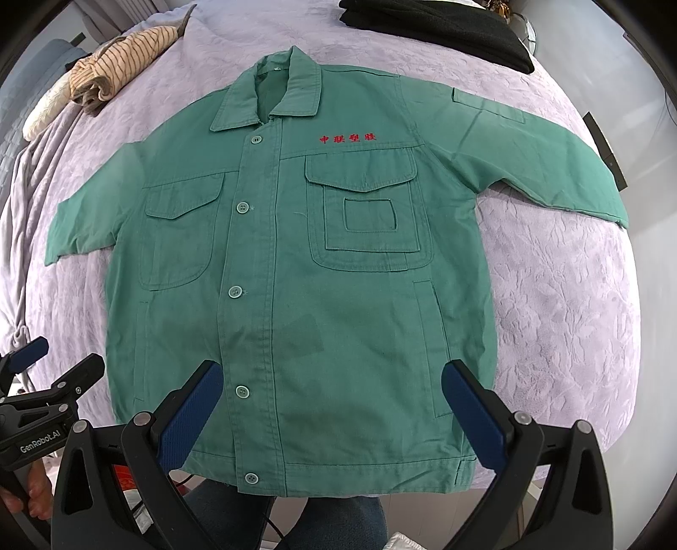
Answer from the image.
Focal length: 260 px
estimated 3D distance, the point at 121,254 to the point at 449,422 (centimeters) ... 50.4
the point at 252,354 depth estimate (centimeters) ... 26.8
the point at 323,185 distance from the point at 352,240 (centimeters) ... 7.7
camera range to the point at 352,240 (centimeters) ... 28.4
